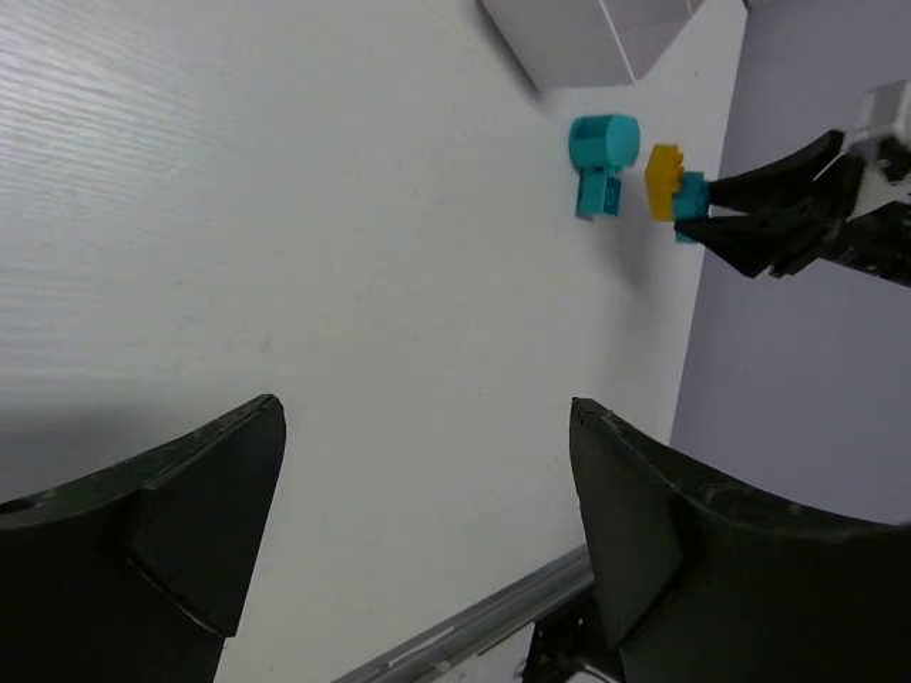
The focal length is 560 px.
Question: In gripper-forward terms, how far away is the cyan lego located at column 605, row 143 from the tips? No need to be exact. Tell me briefly.
Answer: Looks like 296 mm.

Question: how much to nudge the hand left or right for the cyan lego located at column 605, row 143
No need to be exact. Answer in a sentence.
Answer: That's 122 mm to the right.

